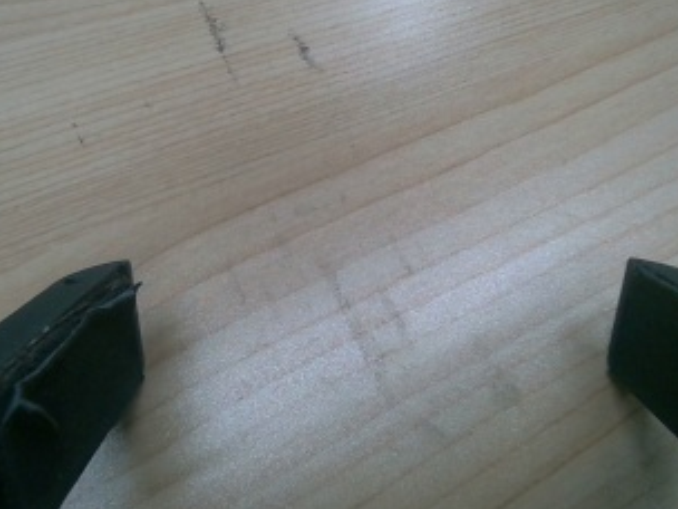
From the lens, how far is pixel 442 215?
112 millimetres

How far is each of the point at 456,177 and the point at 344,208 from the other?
0.028 m

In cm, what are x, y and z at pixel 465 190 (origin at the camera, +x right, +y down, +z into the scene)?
(3.0, -1.5, 11.5)

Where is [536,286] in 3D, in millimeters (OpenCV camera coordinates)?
(42, 7, 105)

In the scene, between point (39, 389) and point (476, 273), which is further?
point (476, 273)

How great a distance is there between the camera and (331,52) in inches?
5.24

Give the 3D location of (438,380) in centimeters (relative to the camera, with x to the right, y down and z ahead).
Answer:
(1.9, 2.5, 9.6)

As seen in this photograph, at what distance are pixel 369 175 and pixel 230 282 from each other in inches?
1.63

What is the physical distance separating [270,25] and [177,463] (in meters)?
0.116

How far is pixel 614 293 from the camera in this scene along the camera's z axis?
10.5 cm

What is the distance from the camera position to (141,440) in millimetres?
89

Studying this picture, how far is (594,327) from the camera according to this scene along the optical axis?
101mm

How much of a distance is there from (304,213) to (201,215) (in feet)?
0.078

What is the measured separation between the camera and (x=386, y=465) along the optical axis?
0.292 ft

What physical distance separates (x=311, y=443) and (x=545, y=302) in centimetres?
5.6

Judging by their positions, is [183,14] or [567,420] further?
[183,14]

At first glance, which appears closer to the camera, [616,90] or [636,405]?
[636,405]

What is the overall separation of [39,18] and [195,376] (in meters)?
0.119

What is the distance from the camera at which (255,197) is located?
0.369 ft

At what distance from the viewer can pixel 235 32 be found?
13.6 cm

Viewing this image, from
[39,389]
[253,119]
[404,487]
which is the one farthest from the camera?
[253,119]

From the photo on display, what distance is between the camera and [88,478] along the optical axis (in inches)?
3.41

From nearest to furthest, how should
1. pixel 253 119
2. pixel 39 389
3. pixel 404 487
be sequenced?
pixel 39 389 < pixel 404 487 < pixel 253 119
